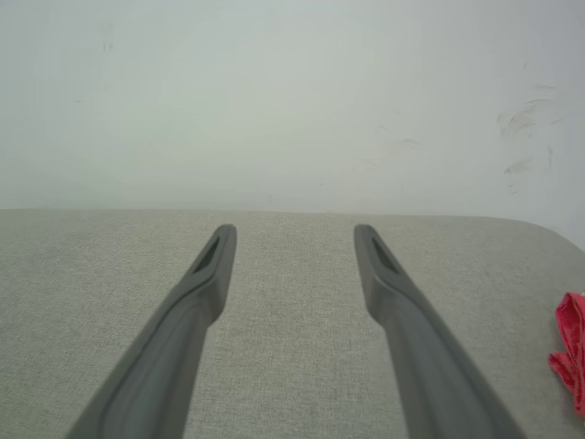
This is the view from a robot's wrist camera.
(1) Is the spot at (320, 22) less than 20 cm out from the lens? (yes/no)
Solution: no
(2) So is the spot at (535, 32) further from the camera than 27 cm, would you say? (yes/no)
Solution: yes
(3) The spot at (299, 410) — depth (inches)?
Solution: About 8.5 in.
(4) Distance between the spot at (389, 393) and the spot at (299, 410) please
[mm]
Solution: roughly 69 mm
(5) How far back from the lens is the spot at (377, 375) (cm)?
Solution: It's 23.5 cm away.
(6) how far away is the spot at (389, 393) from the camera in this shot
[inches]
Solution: 8.8 in or so.
